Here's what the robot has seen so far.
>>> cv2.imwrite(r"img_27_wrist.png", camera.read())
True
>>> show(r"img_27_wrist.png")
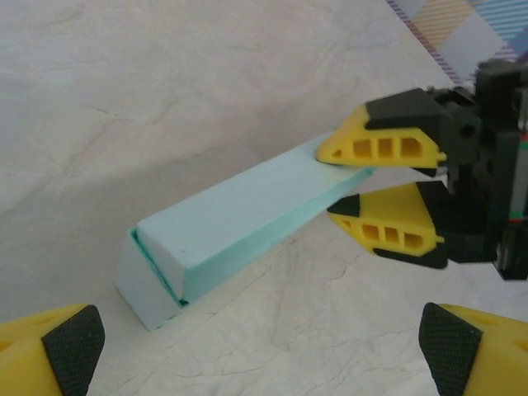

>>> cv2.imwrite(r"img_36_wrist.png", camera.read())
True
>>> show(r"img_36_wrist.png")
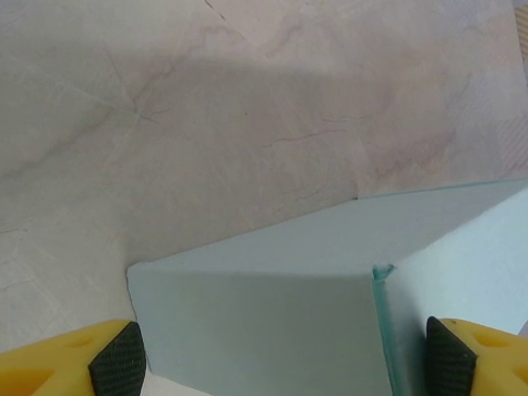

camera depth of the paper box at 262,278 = 4.2 inches
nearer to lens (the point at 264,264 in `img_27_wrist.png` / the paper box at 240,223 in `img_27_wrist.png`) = the paper box at 240,223 in `img_27_wrist.png`
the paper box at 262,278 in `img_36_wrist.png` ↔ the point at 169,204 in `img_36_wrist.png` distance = 3.0 inches
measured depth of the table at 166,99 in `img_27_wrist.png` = 12.2 inches
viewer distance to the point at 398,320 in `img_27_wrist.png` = 11.4 inches
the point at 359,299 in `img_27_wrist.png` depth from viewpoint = 11.2 inches
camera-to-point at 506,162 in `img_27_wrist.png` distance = 5.4 inches
